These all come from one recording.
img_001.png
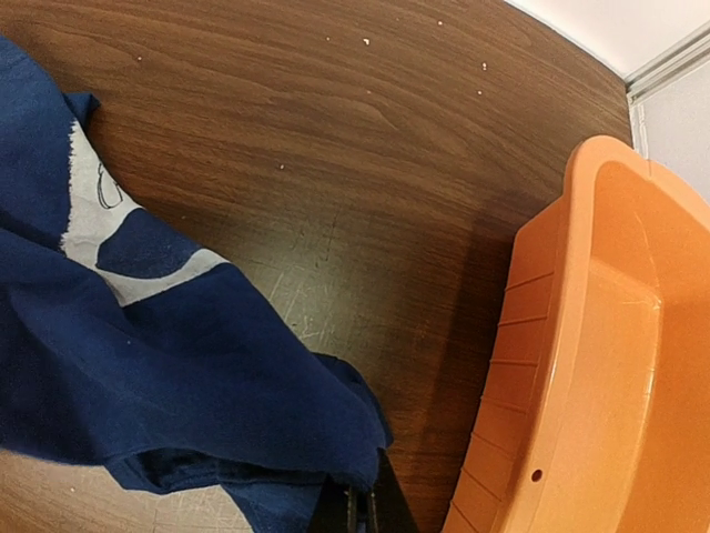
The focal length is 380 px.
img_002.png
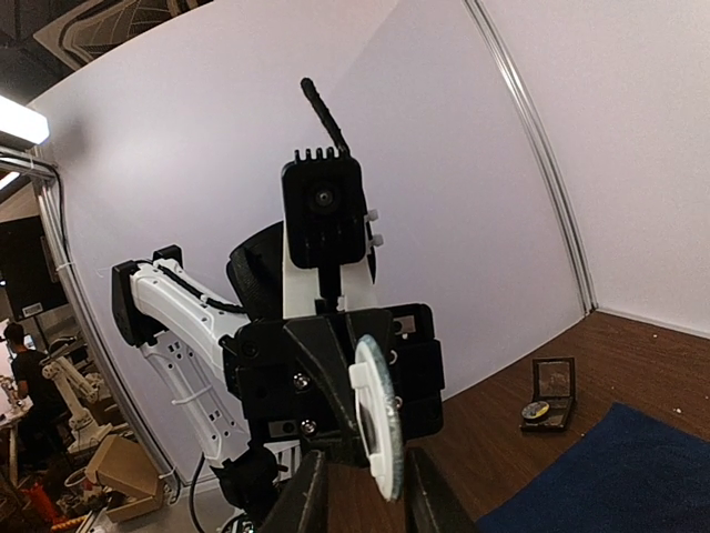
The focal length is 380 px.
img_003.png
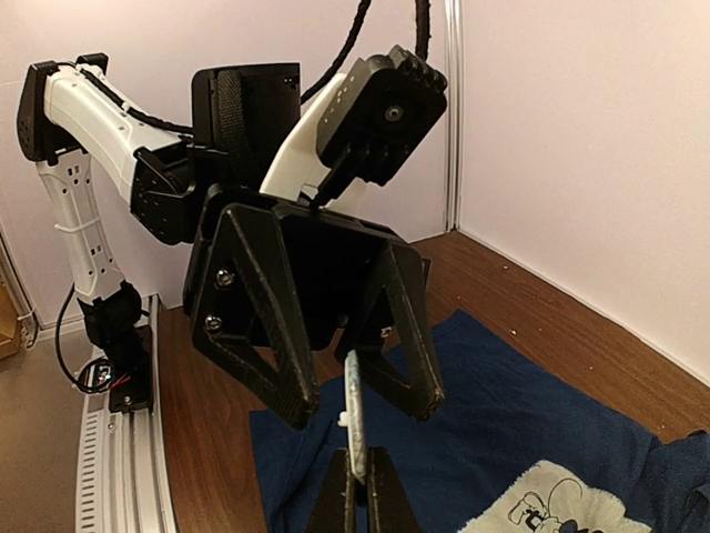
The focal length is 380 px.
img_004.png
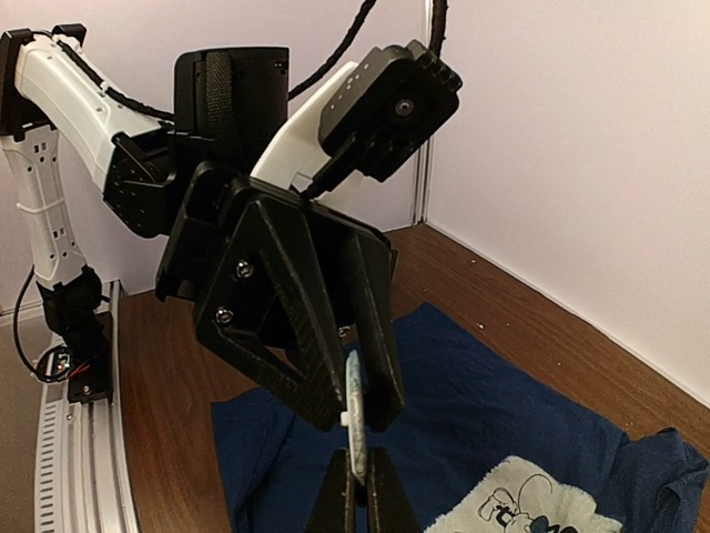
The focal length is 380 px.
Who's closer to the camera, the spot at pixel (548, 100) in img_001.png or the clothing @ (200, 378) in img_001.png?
It's the clothing @ (200, 378) in img_001.png.

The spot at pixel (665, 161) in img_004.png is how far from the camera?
Its depth is about 41.8 cm.

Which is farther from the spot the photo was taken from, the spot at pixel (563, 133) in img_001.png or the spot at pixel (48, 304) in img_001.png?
My answer is the spot at pixel (563, 133) in img_001.png.

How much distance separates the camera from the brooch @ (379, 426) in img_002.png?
Roughly 8.0 cm from the viewpoint.

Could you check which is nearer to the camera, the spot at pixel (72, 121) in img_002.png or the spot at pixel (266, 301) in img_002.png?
the spot at pixel (266, 301) in img_002.png

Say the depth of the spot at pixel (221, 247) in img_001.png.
22.0 cm from the camera.

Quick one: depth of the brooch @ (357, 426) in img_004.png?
I'd estimate 8.0 cm.

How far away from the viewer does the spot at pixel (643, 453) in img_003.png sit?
30.2 cm or so.

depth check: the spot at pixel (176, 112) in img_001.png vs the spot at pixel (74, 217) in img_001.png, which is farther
That would be the spot at pixel (176, 112) in img_001.png.

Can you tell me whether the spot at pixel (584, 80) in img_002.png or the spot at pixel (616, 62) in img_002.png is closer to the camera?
I'd say the spot at pixel (616, 62) in img_002.png.

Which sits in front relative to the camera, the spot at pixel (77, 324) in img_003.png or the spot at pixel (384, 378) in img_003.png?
the spot at pixel (384, 378) in img_003.png

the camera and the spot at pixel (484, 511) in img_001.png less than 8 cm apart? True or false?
False.

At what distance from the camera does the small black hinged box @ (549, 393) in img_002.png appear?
Around 52.4 cm.

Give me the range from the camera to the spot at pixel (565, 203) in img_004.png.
I'd say 59.7 cm.

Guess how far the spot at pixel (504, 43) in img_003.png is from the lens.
About 64.3 cm from the camera.

